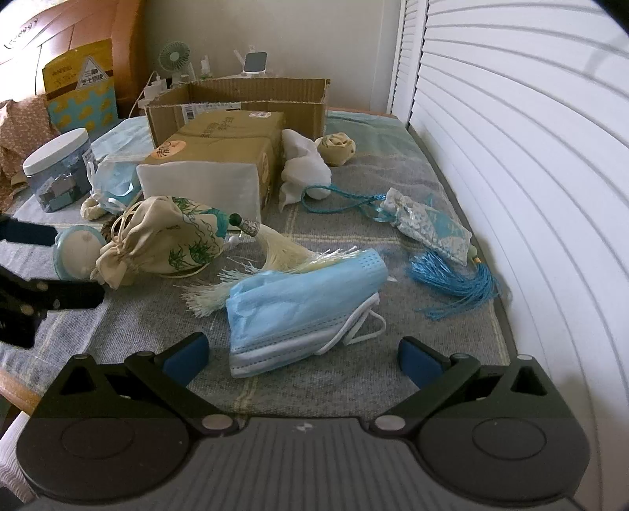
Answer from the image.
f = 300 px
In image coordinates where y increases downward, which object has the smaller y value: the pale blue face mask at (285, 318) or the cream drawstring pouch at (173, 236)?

The cream drawstring pouch.

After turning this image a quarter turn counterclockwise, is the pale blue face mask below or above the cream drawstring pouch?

Above.

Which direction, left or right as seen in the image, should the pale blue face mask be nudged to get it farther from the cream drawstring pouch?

Right.

